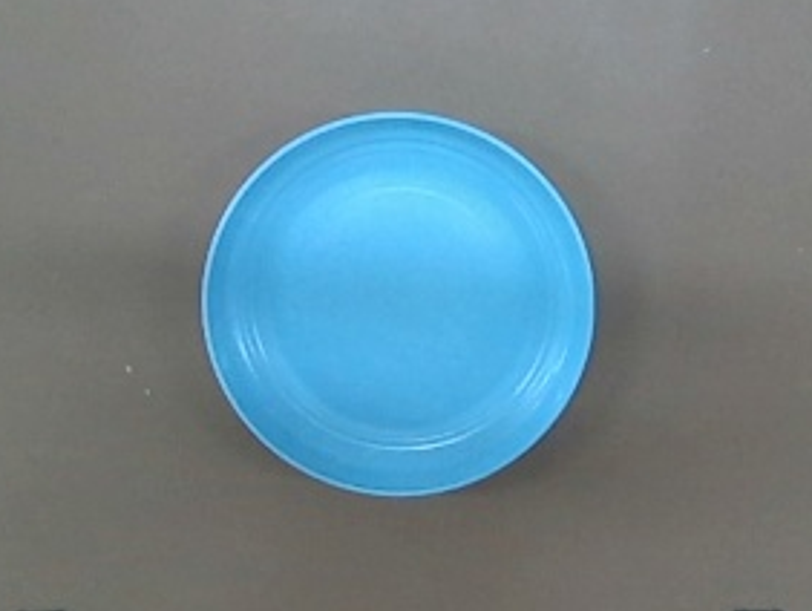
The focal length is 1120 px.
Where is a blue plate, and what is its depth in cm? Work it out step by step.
Position in the image: (401, 301)
Edges: (200, 305), (594, 305)
Span in pixels = 594 - 200 = 394 px
Physical span ~ 19.9 cm
Depth = focal length * physical span / span in pixels = 1120 * 19.9 / 394 = 56.6 cm
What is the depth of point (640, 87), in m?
0.58
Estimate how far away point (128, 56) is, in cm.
57.1
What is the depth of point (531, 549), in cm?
60.4
